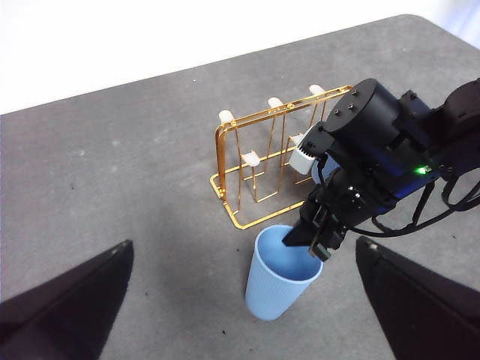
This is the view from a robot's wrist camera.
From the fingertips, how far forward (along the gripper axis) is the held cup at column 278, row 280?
190mm.

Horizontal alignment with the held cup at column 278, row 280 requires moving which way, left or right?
Right.

